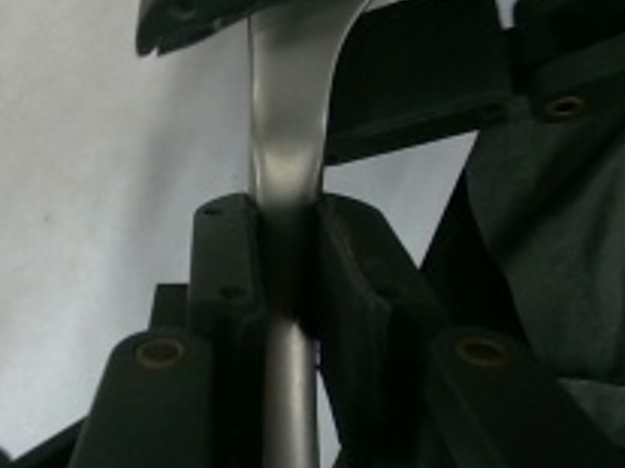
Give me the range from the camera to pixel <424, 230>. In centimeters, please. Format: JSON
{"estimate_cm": 17.0}
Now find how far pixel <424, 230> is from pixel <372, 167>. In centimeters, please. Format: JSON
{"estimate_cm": 2.2}
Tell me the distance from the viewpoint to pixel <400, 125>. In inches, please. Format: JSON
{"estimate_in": 4.2}
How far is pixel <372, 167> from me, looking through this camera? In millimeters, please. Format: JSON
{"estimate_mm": 162}
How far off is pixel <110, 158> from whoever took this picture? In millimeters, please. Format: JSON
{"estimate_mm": 138}
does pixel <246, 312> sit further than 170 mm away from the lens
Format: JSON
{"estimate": false}
